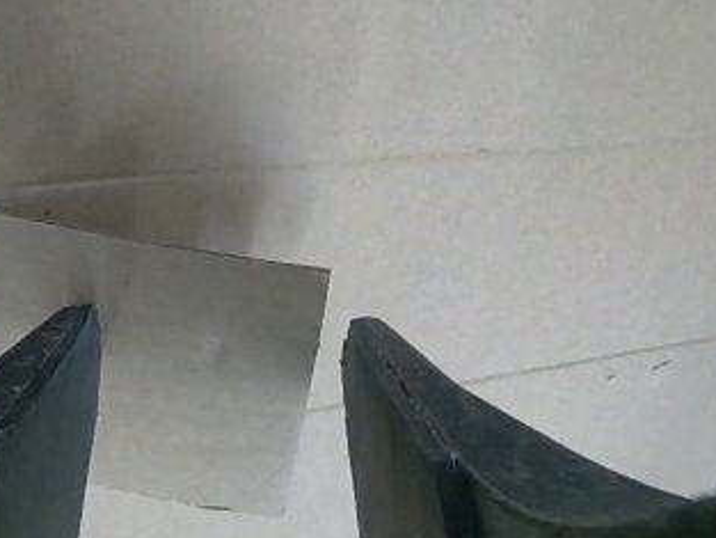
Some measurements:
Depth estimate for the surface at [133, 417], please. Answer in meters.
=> 0.155 meters
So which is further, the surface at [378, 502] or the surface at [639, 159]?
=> The surface at [639, 159]
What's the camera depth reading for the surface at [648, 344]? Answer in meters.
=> 0.247 meters
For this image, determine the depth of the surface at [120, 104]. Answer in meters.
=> 0.140 meters
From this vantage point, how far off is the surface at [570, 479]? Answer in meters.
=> 0.083 meters
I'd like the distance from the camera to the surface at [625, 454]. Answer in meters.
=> 0.273 meters
